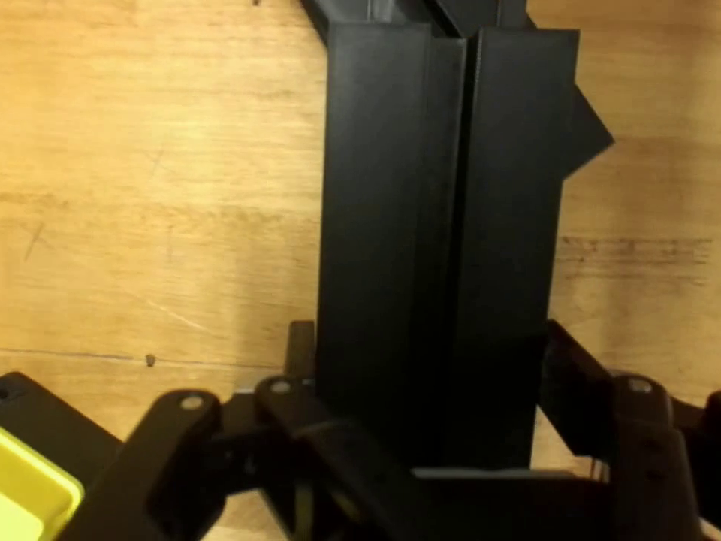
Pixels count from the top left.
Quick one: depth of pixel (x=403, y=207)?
5.9 inches.
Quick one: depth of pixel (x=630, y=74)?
9.7 inches.
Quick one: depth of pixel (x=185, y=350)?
9.8 inches.
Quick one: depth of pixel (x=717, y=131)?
9.9 inches.
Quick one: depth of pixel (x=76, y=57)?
9.3 inches.
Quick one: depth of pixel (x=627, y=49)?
9.7 inches.
